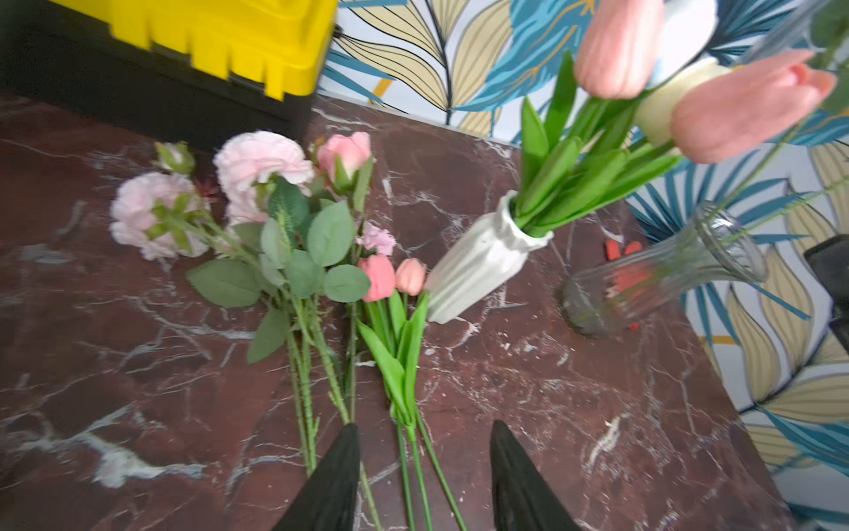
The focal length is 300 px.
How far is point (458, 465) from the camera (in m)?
0.319
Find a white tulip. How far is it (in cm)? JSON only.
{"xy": [652, 118], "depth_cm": 16.6}
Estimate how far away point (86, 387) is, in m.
0.232
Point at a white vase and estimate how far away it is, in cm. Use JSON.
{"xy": [487, 255], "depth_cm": 26.5}
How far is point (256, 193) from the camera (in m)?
0.265
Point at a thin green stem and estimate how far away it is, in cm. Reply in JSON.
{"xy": [422, 428], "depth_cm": 31.3}
